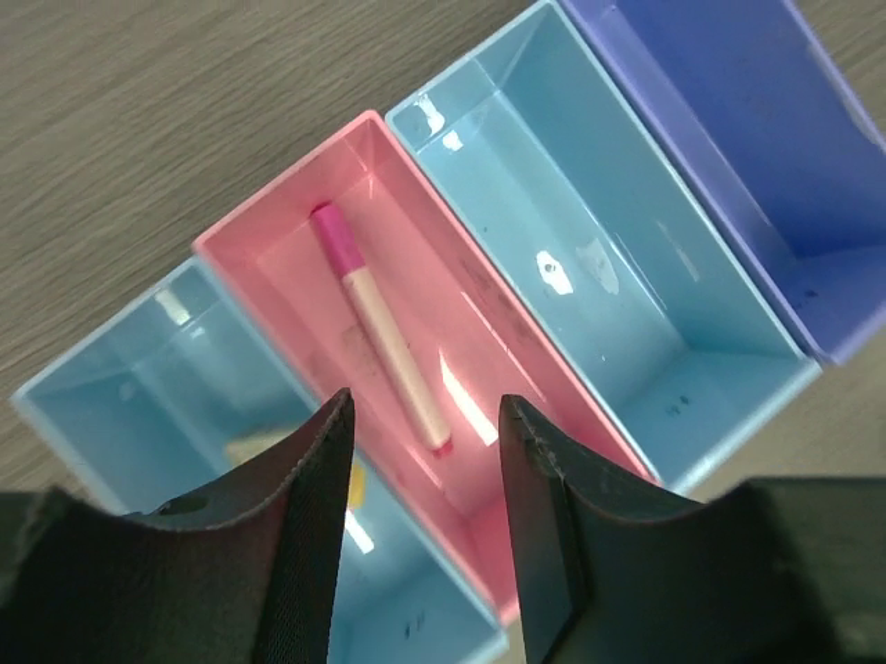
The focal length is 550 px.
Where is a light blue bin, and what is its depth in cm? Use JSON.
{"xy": [523, 134], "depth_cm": 25.3}
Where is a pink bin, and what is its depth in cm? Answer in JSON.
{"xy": [478, 345], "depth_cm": 25.3}
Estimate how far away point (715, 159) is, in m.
0.267
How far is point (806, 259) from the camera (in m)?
0.265
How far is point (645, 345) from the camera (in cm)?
26.5
